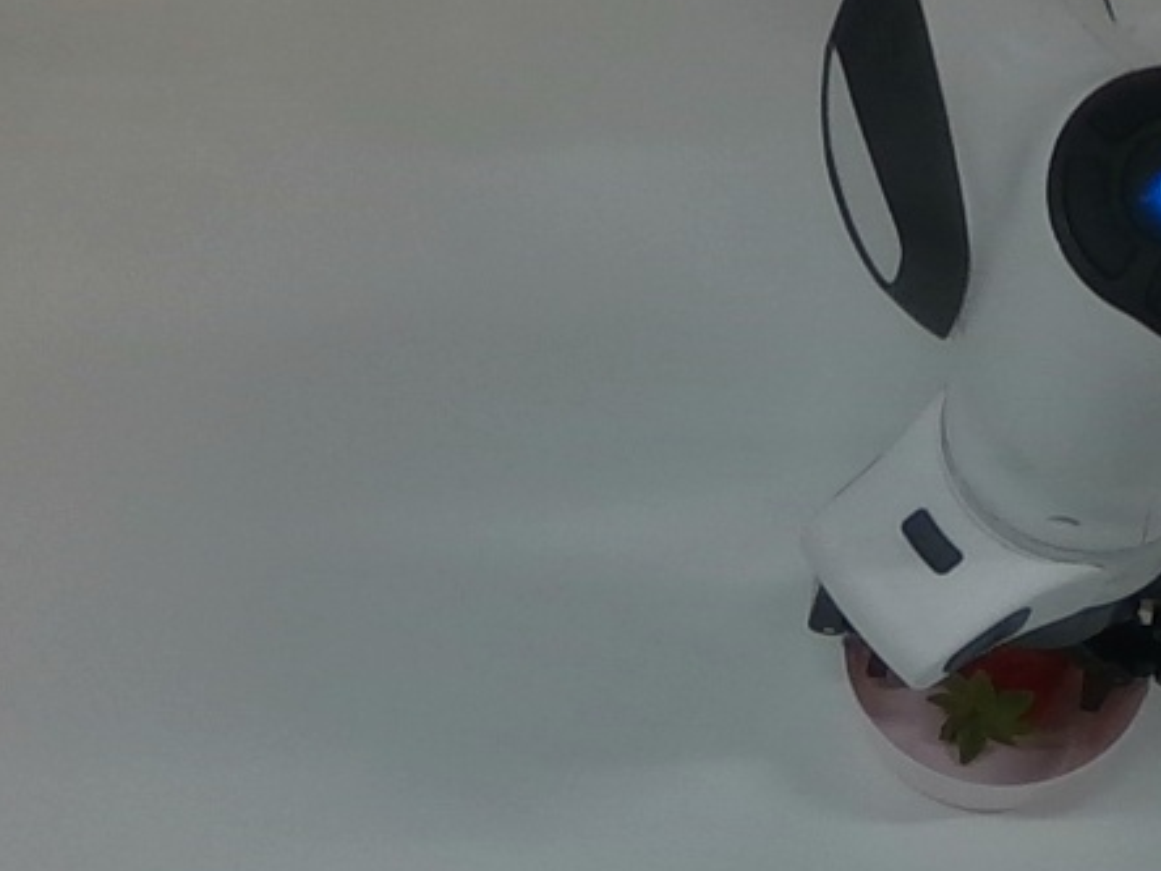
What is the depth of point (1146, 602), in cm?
82.3
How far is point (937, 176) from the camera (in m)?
0.638
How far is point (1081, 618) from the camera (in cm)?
77.1
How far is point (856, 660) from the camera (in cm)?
90.8
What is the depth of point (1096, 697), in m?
0.899
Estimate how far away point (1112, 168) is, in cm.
58.6
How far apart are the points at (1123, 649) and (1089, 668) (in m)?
0.026
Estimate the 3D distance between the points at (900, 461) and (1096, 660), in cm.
16.0
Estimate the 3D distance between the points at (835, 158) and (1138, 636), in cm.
25.3
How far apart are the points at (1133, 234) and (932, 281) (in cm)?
8.5
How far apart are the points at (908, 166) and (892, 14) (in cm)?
4.3
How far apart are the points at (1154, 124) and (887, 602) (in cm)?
17.7
